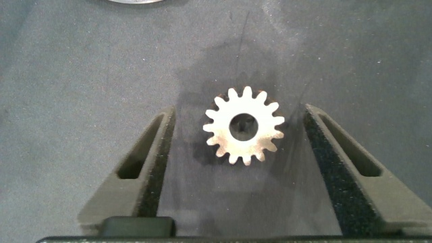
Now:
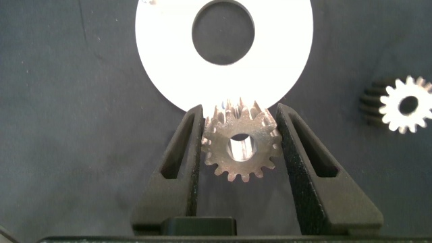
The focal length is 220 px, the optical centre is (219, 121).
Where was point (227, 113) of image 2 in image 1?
moved
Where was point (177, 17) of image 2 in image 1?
out of view
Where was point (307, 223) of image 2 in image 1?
on the gripper
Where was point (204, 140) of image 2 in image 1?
moved
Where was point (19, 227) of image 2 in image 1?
out of view
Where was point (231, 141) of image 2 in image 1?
moved
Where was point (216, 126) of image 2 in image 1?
moved
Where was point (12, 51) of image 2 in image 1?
out of view
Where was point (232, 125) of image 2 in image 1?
moved
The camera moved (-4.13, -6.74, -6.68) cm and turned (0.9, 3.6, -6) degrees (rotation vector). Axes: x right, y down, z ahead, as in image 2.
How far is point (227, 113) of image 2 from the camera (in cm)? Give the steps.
In image 1: it moved, so can't triangulate
Depth by eye ≈ 10.6 cm
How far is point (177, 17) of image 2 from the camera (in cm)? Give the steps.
In image 1: out of view, so can't triangulate
Depth by eye ≈ 17.0 cm
